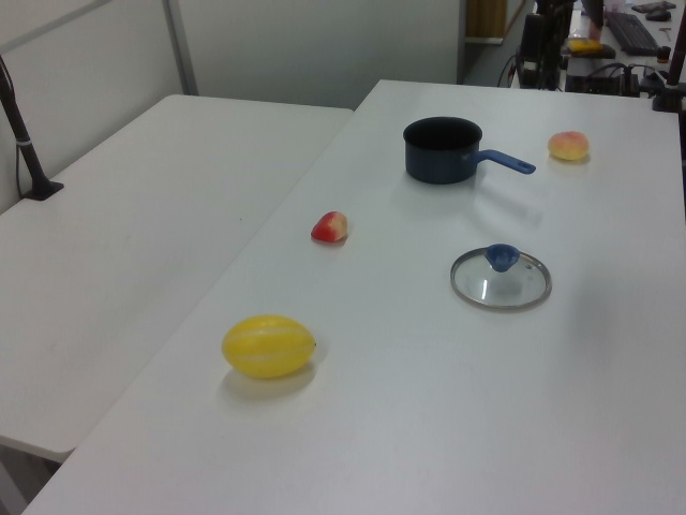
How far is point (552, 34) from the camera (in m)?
0.938
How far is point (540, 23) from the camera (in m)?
0.900
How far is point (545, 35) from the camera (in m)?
0.944
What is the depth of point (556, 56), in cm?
101.8
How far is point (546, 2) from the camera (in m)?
0.914
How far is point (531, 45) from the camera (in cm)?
94.8
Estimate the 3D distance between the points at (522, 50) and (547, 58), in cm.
12.3
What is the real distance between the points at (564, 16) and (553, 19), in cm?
2.6
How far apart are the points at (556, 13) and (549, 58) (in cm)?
9.3
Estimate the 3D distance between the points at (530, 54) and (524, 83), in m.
0.051
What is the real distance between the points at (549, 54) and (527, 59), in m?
0.116
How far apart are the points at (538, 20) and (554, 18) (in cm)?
5.2
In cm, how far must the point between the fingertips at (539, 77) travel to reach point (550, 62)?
4.5
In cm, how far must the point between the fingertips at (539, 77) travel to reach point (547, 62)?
4.5
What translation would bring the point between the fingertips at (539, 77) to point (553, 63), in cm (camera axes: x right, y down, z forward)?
2.8, -2.8, 2.2
